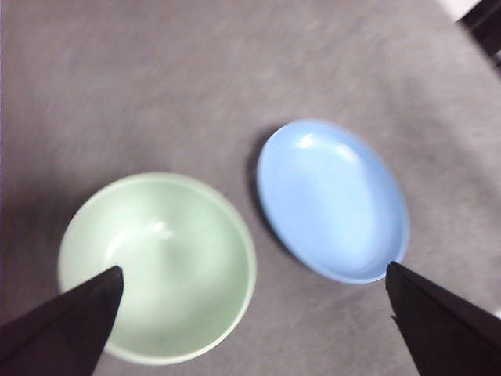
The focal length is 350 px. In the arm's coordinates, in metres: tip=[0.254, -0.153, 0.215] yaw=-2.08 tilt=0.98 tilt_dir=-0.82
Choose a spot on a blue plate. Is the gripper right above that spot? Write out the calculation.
Blue plate: pixel (333, 201)
Going straight down, the gripper lands at: (152, 350)
Gap right in the picture: about 0.185 m
Gap up in the picture: about 0.170 m
Picture right, in the arm's axes = (cos(yaw), sin(yaw)) = (cos(-2.08), sin(-2.08)) = (-0.487, -0.873)
Picture up, in the arm's axes = (-sin(yaw), cos(yaw)) = (0.873, -0.487)
Move = gap right * picture right + gap up * picture up = 0.185 * (-0.487, -0.873) + 0.170 * (0.873, -0.487) = (0.058, -0.244) m
New position = tip + move = (0.254, -0.153) + (0.058, -0.244) = (0.312, -0.397) m
Length of the move = sqrt(0.058^2 + (-0.244)^2) = 0.251 m
Lined up (within 0.02 m)? 0.251 >= 0.02, so no
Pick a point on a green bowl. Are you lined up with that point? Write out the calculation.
Green bowl: pixel (180, 242)
Going straight down, the gripper lands at: (152, 350)
Gap right in the picture: about 0.011 m
Gap up in the picture: about 0.091 m
Picture right, in the arm's axes = (cos(yaw), sin(yaw)) = (cos(-2.08), sin(-2.08)) = (-0.487, -0.873)
Picture up, in the arm's axes = (-sin(yaw), cos(yaw)) = (0.873, -0.487)
Move = gap right * picture right + gap up * picture up = 0.011 * (-0.487, -0.873) + 0.091 * (0.873, -0.487) = (0.074, -0.054) m
New position = tip + move = (0.254, -0.153) + (0.074, -0.054) = (0.328, -0.207) m
Length of the move = sqrt(0.074^2 + (-0.054)^2) = 0.092 m
Lined up (within 0.02 m)? 0.092 >= 0.02, so no
